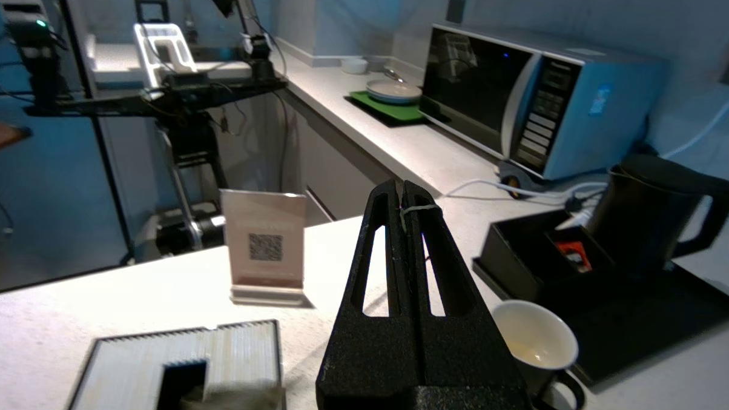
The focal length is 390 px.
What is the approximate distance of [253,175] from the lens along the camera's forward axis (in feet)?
6.379

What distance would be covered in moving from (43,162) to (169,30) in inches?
27.17

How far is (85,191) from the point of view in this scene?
156.2 centimetres

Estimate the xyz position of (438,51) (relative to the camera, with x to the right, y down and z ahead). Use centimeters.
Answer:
(20.5, -42.2, 109.5)

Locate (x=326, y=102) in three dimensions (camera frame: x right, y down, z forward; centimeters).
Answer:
(-12.7, -34.3, 133.4)

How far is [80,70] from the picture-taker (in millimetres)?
1389

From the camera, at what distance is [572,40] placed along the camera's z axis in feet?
3.470

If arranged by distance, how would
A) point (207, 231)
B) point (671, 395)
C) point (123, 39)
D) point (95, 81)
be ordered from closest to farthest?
point (671, 395) → point (207, 231) → point (95, 81) → point (123, 39)

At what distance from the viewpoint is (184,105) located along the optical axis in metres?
1.250

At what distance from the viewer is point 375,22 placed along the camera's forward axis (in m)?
1.772

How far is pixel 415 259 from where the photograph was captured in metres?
0.096

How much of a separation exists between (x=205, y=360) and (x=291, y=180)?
1.565 m

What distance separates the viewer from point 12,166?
55.09 inches

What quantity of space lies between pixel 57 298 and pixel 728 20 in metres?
1.303

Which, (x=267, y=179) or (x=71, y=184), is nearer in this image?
(x=71, y=184)

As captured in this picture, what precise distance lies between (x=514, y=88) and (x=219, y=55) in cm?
160.6

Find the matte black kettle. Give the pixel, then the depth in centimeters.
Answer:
[656, 205], 55.0 centimeters

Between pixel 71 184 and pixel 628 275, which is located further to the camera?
pixel 71 184
